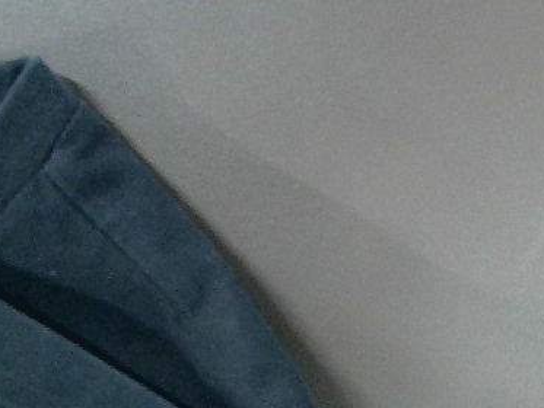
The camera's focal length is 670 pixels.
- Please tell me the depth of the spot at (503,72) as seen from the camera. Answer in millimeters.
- The camera is 178 mm from the spot at (503,72).
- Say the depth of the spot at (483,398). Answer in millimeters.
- The spot at (483,398) sits about 187 mm away.
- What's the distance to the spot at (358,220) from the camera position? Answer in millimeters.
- I'd estimate 183 mm.
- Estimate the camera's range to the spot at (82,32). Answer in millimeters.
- Its depth is about 178 mm.
